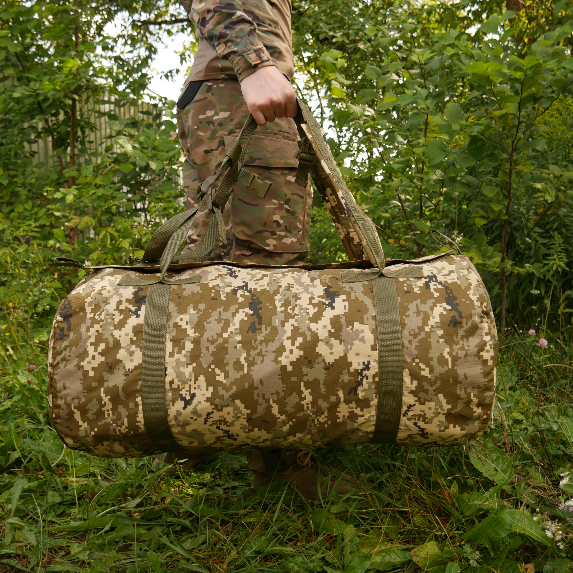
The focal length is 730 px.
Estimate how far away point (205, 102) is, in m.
1.706
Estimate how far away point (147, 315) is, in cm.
141.2
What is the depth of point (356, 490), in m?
1.599
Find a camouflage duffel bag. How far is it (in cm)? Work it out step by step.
Location: (272, 341)
Opposite edges: (52, 352), (496, 331)
Apparent size = √((496 − 52)² + (352 − 331)²) = 444 px
True size ≈ 84.8 cm
Depth = focal length × true size ÷ apparent size = 730 × 84.8 ÷ 444 = 139.4 cm
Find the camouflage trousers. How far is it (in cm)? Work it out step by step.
Location: (246, 208)
Opposite edges: (226, 79), (294, 454)
Apparent size = √((294 − 226)² + (454 − 79)²) = 381 px
True size ≈ 88.9 cm
Depth = focal length × true size ÷ apparent size = 730 × 88.9 ÷ 381 = 170.3 cm
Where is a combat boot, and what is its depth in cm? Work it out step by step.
Location: (298, 472)
Opposite edges: (247, 459), (362, 488)
Apparent size = √((362 − 247)² + (488 − 459)²) = 119 px
True size ≈ 27.0 cm
Depth = focal length × true size ÷ apparent size = 730 × 27.0 ÷ 119 = 165.6 cm
